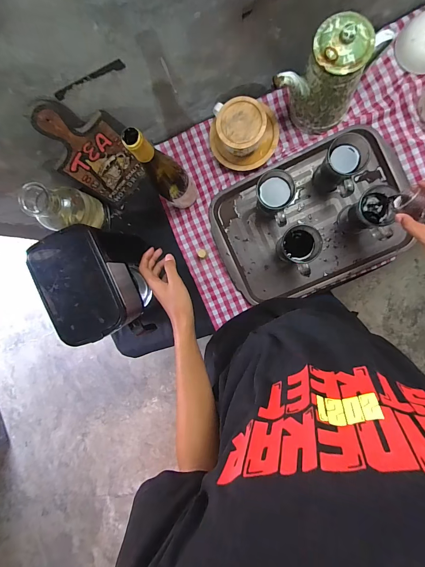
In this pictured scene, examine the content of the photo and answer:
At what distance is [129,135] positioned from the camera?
0.406 m

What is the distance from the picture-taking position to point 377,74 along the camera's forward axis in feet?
2.071

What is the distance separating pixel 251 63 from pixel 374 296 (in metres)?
1.177

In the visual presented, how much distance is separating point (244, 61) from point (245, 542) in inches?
29.15

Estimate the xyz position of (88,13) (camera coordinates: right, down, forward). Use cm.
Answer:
(-16.1, -34.8, 37.5)

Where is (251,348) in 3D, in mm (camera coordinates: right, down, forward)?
(55, 92, 411)

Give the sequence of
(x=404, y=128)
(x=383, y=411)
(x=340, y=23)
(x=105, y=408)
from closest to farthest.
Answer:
1. (x=383, y=411)
2. (x=340, y=23)
3. (x=404, y=128)
4. (x=105, y=408)

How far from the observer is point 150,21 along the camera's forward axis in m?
0.421

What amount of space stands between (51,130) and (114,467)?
168.2cm

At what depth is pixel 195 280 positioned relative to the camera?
0.732 m

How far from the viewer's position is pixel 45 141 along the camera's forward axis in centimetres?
57.5

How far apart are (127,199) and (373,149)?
0.596 m

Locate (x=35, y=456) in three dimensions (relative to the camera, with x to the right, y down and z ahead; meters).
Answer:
(-0.984, 0.957, 1.607)

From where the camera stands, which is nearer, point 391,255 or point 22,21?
point 22,21

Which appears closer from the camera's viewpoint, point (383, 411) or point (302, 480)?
point (302, 480)

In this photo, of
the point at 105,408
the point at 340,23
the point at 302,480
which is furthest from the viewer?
the point at 105,408

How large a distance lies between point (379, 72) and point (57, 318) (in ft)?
2.717

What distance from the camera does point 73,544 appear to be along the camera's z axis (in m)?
1.612

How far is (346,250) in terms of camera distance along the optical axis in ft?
2.238

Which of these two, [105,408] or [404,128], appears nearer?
[404,128]

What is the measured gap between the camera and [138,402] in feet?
5.114

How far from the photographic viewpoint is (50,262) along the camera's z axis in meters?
0.500

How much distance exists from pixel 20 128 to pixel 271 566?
682 millimetres
